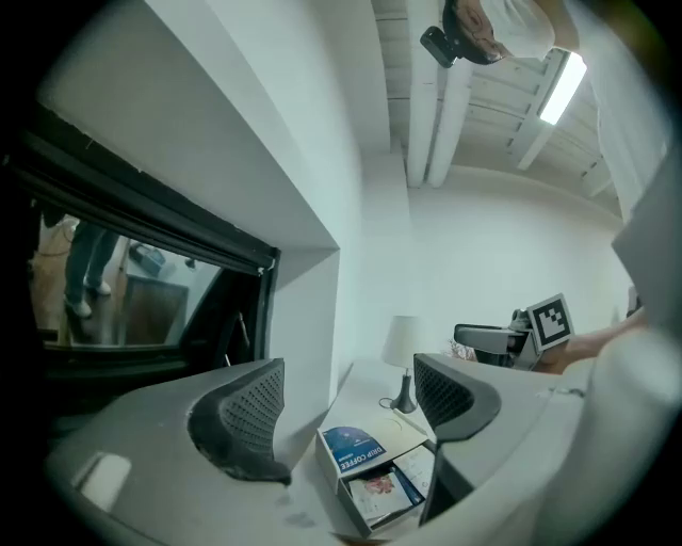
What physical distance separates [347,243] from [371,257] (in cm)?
51.3

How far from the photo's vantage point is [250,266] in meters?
0.53

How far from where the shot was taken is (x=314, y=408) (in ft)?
1.69

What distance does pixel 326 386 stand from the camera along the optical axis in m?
0.53

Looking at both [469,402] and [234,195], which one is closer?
[469,402]

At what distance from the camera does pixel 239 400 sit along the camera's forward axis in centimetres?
5.5

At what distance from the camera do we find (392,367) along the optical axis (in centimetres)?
92.9

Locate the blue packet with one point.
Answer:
(348, 448)

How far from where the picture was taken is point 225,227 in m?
0.41

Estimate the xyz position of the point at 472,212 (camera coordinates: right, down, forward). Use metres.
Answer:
(1.227, -0.584, 1.240)

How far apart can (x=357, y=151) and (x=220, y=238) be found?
1.24m

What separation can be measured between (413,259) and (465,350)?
2.813 feet

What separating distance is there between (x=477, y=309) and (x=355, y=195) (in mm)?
1310

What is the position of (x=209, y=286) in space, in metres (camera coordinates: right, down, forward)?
(-0.672, 0.062, 0.668)

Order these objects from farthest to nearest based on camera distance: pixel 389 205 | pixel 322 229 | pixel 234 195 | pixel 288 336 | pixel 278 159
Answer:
pixel 389 205 > pixel 288 336 > pixel 322 229 > pixel 234 195 > pixel 278 159

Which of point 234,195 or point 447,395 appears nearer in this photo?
point 447,395

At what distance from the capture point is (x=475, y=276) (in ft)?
3.74

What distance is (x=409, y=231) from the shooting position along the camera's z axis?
1.22 m
